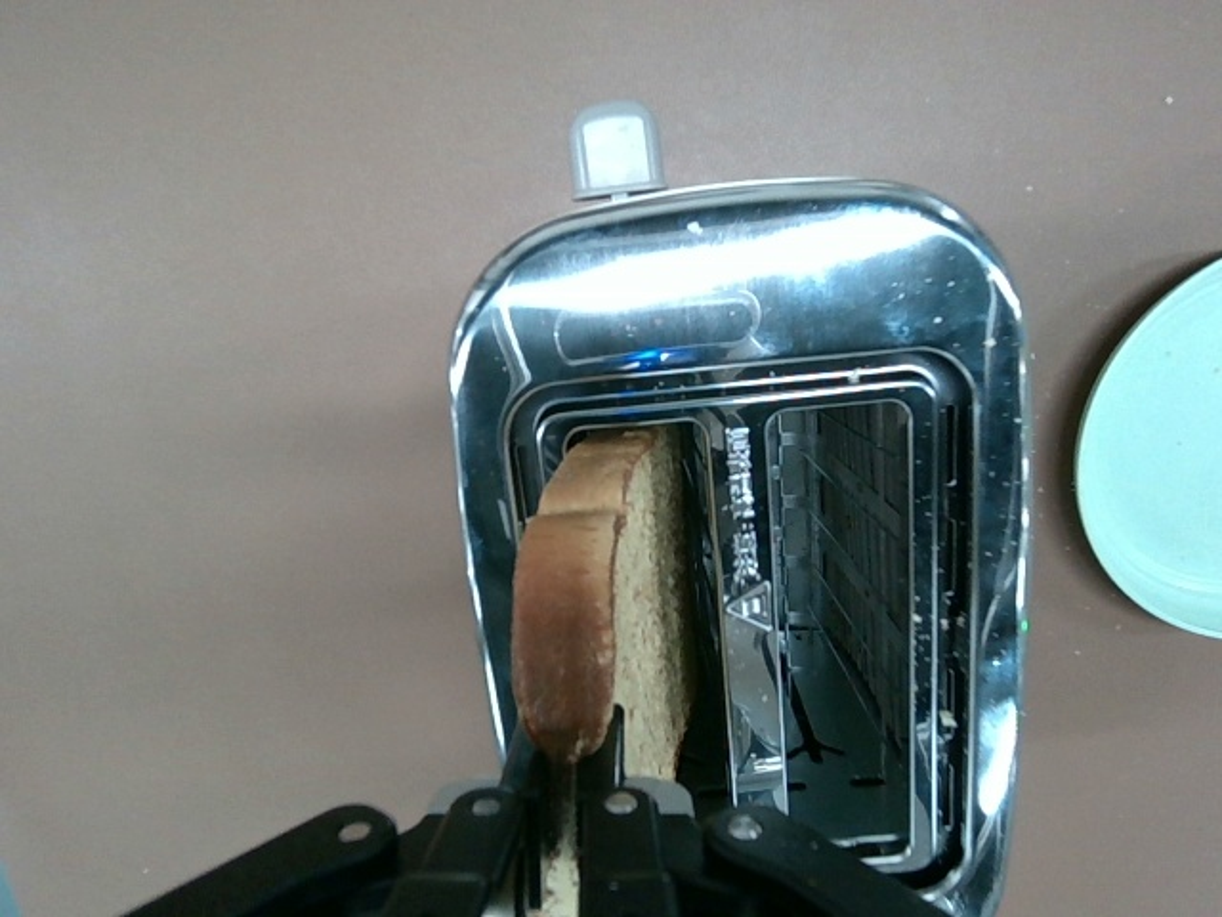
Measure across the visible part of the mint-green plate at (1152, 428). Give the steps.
Physical span ≈ 14.9 cm
Opposite edges: (1149, 312), (1149, 612)
Span in pixels = 612 - 312 = 300 px
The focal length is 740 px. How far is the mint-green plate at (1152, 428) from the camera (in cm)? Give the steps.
Distance = focal length * physical span / span in pixels = 740 * 14.9 / 300 = 36.8 cm
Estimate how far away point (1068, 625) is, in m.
0.394
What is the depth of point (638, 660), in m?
0.174
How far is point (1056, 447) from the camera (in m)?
0.370
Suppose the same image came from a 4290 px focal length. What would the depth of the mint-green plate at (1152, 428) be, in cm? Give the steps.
Distance = focal length * physical span / span in pixels = 4290 * 14.9 / 300 = 213.1 cm
